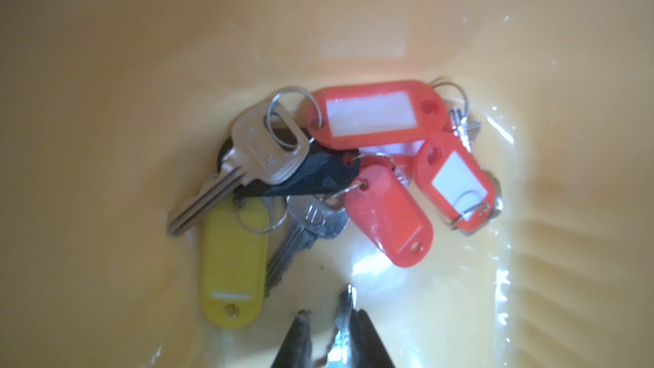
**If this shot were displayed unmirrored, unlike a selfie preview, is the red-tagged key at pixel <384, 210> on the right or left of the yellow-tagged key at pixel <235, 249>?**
Right.

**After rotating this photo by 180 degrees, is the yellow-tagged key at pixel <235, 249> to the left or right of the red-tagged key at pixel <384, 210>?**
Right.

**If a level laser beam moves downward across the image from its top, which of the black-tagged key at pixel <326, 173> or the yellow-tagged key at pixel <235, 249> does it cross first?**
The black-tagged key.

